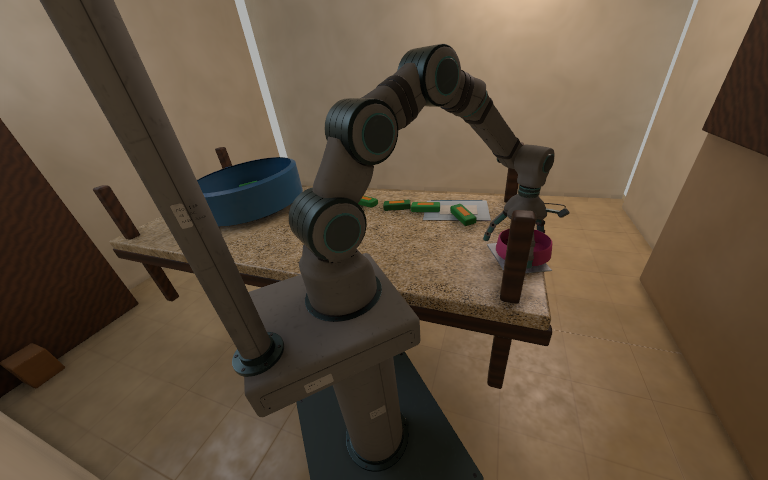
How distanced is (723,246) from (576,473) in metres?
1.109

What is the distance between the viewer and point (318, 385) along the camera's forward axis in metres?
0.509

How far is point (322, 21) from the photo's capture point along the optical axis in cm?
288.7

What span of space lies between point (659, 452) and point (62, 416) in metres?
2.672

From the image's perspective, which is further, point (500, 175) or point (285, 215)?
point (500, 175)

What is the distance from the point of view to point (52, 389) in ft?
5.118

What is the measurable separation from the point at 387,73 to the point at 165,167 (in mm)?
3096

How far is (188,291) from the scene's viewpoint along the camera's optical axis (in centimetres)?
219.8

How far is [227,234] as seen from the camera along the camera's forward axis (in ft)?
4.280

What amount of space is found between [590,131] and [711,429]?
236.0 centimetres

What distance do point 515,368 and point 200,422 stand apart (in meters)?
1.528

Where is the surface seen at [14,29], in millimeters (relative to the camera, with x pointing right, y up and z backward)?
(-2134, 1215, -1631)

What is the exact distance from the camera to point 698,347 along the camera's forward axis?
4.139ft

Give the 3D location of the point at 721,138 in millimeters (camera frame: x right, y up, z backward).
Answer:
(1508, 453, -1262)

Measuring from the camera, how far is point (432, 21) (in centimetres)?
257.1

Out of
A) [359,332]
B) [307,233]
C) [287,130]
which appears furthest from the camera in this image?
[287,130]

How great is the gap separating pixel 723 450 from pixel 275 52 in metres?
4.411

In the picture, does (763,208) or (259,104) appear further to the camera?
(259,104)

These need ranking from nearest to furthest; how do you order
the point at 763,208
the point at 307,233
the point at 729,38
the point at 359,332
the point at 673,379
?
1. the point at 307,233
2. the point at 359,332
3. the point at 763,208
4. the point at 673,379
5. the point at 729,38

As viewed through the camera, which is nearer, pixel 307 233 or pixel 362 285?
pixel 307 233

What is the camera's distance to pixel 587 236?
2.292 m

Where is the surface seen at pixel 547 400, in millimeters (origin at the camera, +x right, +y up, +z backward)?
(726, -712, -1254)

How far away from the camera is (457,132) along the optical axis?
2.986m
